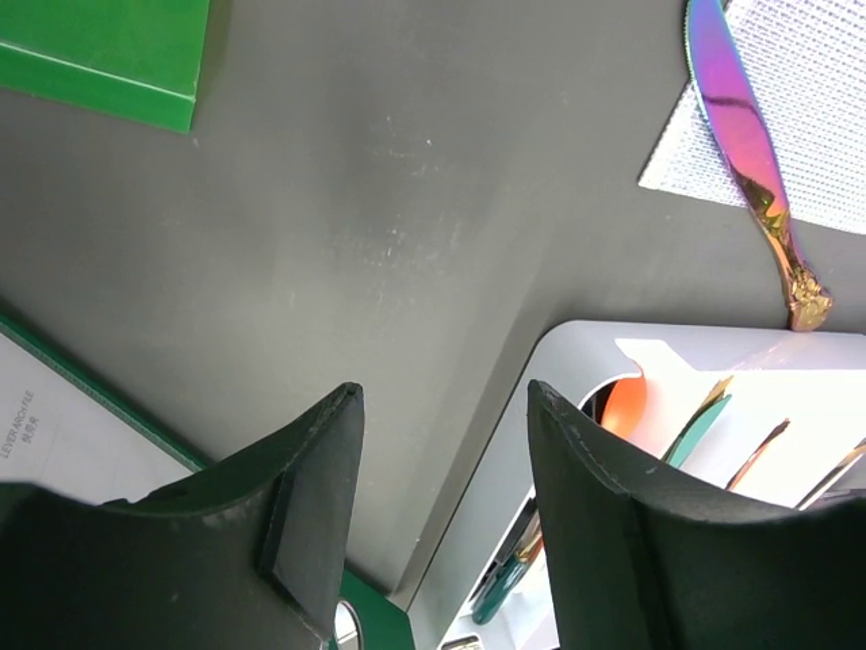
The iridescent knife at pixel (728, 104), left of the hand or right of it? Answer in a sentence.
The lateral correction needed for the iridescent knife at pixel (728, 104) is to the right.
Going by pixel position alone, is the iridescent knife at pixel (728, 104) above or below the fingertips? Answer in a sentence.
The iridescent knife at pixel (728, 104) appears above the fingertips in the picture.
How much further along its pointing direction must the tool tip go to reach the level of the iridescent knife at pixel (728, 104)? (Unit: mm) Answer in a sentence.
In the gripper's forward direction, the gap from the tips to the iridescent knife at pixel (728, 104) measures 101 millimeters.
